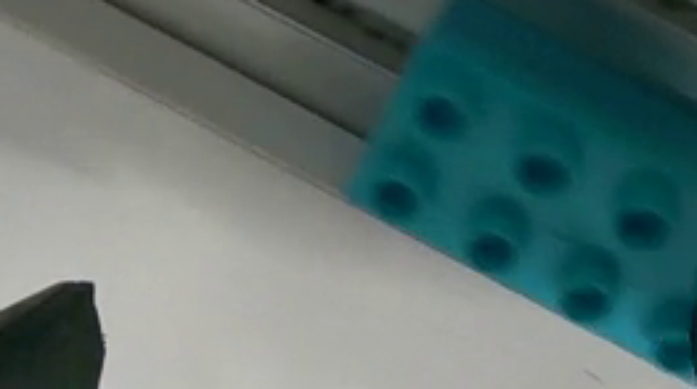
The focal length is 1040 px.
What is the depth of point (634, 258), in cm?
14.9
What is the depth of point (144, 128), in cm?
16.6
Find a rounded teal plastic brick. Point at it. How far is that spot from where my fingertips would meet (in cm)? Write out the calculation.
Where the fingertips would meet: pixel (393, 314), depth ≈ 14.9 cm
Rounded teal plastic brick: pixel (565, 175), depth ≈ 14.5 cm
Forward = object depth - fingertip depth = 14.5 - 14.9 = -0.4 cm
Right of the fingertips ≈ 2.4 cm
Down from the fingertips ≈ -2.0 cm
Total distance = √(forward² + right² + down²) = √((-0.4)² + 2.4² + (-2.0)²) = 3.1 cm
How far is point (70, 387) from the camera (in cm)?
13.8
